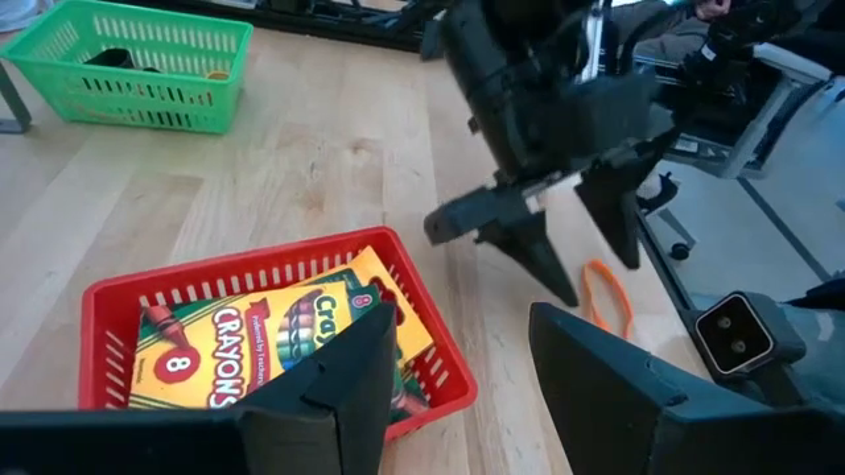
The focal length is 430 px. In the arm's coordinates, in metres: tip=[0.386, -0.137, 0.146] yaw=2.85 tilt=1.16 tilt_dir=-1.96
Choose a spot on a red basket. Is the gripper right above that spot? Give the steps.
Red basket: at (271, 268)
Going straight down, the gripper lands: below the image
Error right in the image ≈ -0.074 m
Error up in the image ≈ 0.090 m
Image right, in the arm's axes = (cos(yaw), sin(yaw)) = (cos(2.85), sin(2.85)) = (-0.958, 0.287)
Image up, in the arm's axes = (-sin(yaw), cos(yaw)) = (-0.287, -0.958)
Move = error right × image right + error up × image up = -0.074 × (-0.958, 0.287) + 0.090 × (-0.287, -0.958) = (0.045, -0.107) m
Goal = tip + move = (0.386, -0.137) + (0.045, -0.107) = (0.431, -0.244) m
Length of the move = √(0.045² + (-0.107)²) = 0.116 m
Lined up (within 0.02 m)? 0.116 ≥ 0.02, so no
